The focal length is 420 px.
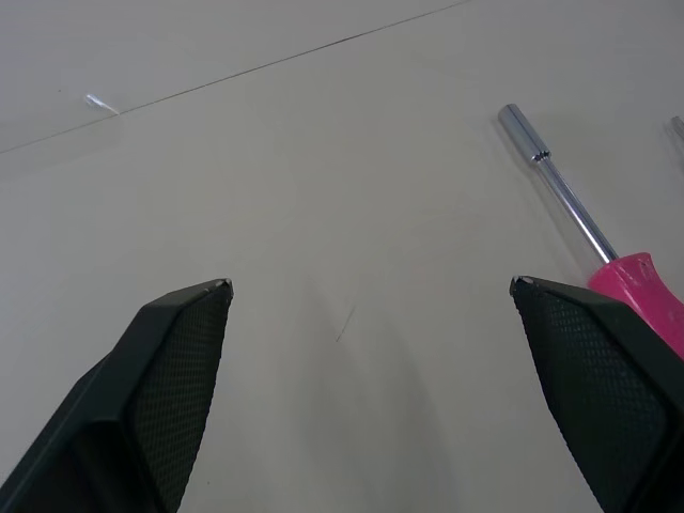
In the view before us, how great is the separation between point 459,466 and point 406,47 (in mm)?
209

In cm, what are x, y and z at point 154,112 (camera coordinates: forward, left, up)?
(23.1, 10.2, 8.0)

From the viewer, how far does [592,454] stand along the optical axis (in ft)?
0.229

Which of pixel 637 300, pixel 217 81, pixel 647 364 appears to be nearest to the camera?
pixel 647 364

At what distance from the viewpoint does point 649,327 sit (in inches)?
2.64

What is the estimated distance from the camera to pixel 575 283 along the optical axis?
15.8 centimetres

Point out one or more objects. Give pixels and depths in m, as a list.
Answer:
- pink screwdriver [599,246]: 0.161 m

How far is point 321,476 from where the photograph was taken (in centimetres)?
13.4

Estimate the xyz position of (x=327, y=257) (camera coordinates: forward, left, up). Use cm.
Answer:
(17.5, 0.5, 0.1)

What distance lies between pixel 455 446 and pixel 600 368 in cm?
7.9

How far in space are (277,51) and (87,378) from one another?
0.228m

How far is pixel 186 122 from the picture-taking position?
22.4 centimetres

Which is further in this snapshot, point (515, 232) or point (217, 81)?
point (217, 81)

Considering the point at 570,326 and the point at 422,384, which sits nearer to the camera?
the point at 570,326

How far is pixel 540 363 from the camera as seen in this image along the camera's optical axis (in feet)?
0.291

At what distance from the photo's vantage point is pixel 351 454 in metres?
0.138

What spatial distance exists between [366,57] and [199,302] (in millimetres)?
198

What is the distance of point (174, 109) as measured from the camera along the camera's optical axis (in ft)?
0.754
